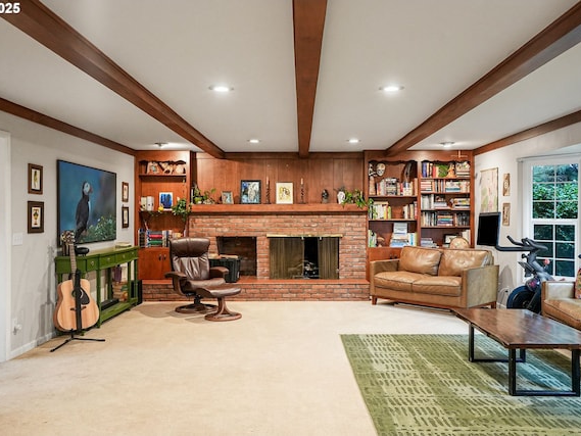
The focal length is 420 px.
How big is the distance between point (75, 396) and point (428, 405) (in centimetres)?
254

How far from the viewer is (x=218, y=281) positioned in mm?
5752

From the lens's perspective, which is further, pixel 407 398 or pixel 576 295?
pixel 576 295

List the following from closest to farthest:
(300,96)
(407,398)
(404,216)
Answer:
(407,398) < (300,96) < (404,216)

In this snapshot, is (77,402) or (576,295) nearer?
(77,402)

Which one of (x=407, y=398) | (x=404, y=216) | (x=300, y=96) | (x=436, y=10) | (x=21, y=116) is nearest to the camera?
(x=436, y=10)

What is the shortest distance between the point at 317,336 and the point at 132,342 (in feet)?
6.47

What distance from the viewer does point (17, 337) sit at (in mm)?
4119

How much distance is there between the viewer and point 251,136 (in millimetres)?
5815

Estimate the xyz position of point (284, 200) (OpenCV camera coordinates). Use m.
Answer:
(-0.10, -0.30, 7.29)

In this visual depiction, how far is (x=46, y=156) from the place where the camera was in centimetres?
459

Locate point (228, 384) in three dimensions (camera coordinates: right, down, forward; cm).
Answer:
(-49, 131, 329)

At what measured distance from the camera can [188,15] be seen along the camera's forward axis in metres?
2.29

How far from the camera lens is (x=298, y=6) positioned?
1.97 m

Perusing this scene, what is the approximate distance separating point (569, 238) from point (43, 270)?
20.5 feet

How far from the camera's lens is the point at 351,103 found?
162 inches

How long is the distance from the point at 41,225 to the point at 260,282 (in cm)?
328

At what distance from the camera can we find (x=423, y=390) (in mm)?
3094

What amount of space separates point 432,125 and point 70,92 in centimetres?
365

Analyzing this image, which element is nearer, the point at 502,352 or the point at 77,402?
the point at 77,402

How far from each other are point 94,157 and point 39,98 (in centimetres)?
178

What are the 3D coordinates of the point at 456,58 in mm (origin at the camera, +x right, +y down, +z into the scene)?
(1168, -1117, 2891)

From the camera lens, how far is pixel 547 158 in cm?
534
